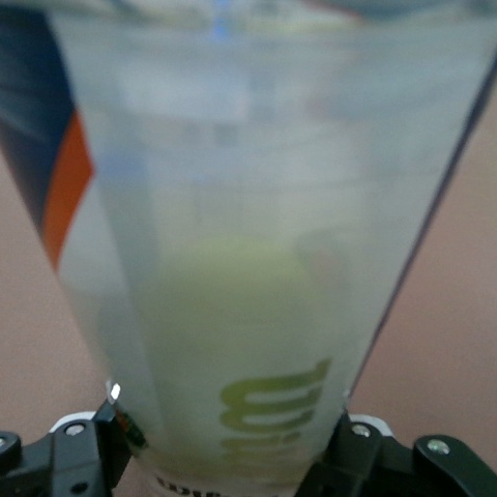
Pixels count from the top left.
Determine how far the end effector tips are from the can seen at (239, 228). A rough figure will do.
about 0.12 meters
